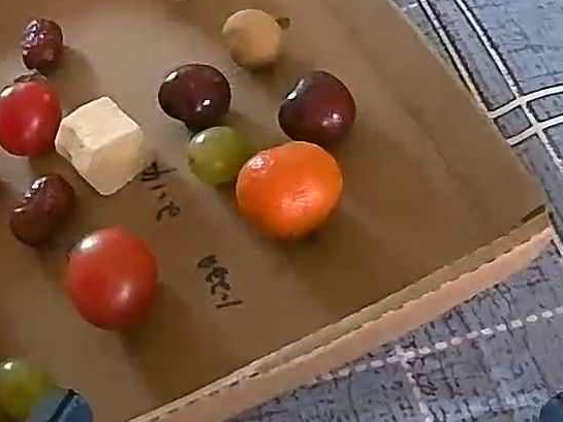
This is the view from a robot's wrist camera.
Tracing a straight line with your finger from the orange at (286, 187) toward the red tomato at (108, 265), do you move left or right? left
Put a dot at the midpoint of the orange at (286, 187) and the red tomato at (108, 265): is the orange at (286, 187) to the dot's left or right? right
